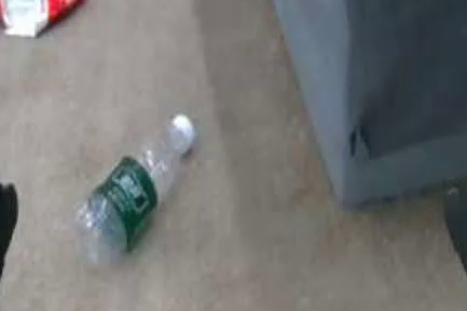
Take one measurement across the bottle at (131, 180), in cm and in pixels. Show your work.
Physical span ≈ 6.1 cm
Edge pixels: (114, 168), (161, 202)
Span in pixels = sqrt((161 - 114)^2 + (202 - 168)^2) = 58 px
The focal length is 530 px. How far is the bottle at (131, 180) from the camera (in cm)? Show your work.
Distance = focal length * physical span / span in pixels = 530 * 6.1 / 58 = 55.7 cm
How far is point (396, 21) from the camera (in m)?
0.365
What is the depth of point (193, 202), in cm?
62.8
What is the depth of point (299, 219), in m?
0.588
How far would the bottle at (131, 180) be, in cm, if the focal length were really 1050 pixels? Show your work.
Distance = focal length * physical span / span in pixels = 1050 * 6.1 / 58 = 110.4 cm
